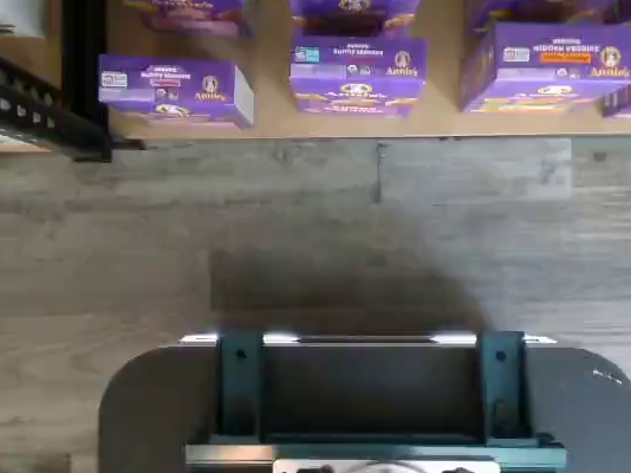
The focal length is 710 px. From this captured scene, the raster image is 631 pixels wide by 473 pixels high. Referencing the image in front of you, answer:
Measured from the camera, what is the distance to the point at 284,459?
1.958 ft

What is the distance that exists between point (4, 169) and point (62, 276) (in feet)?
0.564

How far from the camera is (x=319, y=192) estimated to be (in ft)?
3.294

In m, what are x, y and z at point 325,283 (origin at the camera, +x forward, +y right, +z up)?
(1.003, 0.014, -0.066)

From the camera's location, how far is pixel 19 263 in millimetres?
1023

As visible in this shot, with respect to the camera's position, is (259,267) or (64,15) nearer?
(64,15)

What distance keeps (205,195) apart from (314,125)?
0.645ft

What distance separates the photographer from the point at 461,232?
3.265ft

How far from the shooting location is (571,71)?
711 mm

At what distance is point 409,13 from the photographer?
2.596 feet

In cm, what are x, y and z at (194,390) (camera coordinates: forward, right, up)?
(67.3, -11.4, -14.5)

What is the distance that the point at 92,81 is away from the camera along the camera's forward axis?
0.886 m

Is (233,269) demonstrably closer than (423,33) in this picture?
No

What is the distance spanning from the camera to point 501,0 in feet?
2.530

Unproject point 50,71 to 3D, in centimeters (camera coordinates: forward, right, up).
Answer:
(91.2, -33.6, 20.9)

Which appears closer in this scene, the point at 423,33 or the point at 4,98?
the point at 4,98

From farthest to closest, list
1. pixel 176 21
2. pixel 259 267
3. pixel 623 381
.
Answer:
pixel 259 267 > pixel 176 21 > pixel 623 381

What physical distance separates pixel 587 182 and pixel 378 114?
12.55 inches

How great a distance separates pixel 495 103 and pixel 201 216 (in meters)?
0.431

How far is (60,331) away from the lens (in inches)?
40.19

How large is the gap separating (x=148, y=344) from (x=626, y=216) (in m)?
0.691

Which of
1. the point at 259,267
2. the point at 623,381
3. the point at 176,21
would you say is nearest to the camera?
the point at 623,381

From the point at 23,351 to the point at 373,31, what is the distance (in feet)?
2.158
